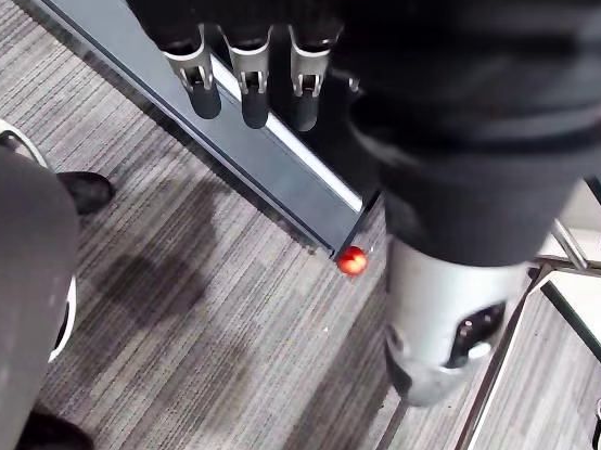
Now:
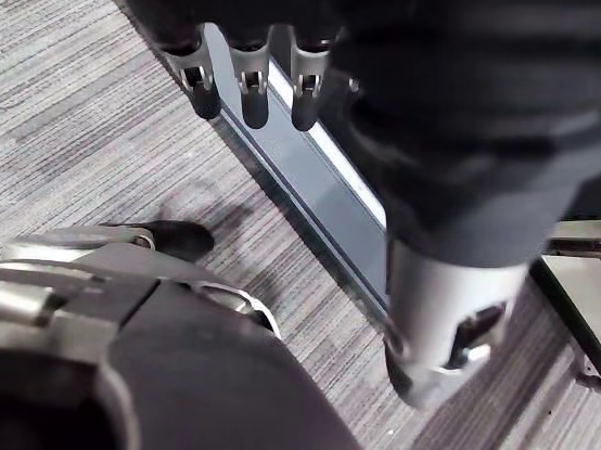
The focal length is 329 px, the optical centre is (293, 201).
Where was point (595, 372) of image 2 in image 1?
hidden
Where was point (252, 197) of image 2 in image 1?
[150, 135]
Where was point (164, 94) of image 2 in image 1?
[18, 30]
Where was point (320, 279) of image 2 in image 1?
[239, 207]
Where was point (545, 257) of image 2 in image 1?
hidden
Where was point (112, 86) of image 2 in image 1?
out of view
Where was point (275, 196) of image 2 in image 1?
[175, 131]
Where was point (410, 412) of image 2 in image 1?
[341, 309]
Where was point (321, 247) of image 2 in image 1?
[235, 176]
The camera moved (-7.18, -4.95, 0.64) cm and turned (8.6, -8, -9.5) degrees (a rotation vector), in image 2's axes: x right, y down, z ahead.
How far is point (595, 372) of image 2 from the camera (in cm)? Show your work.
Match in image 1: hidden, so can't triangulate
Depth by eye ~ 72.7 cm
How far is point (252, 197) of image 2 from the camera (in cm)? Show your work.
Match in image 1: (150, 135)
Lens distortion: small
Corrected for the turn = (150, 135) rotated by (-8.6, 8, 9.5) degrees = (212, 170)
Disparity in x = 212 - 252 = -40 px
Pixels from centre = 212 - 293 = -81 px
Depth = (focal length * move right - pixels from centre * move ahead) / disparity = (329 * (-7.18) - (-81) * 0.64) / (-40) = (-2362.22 - (-51.84)) / (-40) = -2310.38 / (-40) = 57.8 cm
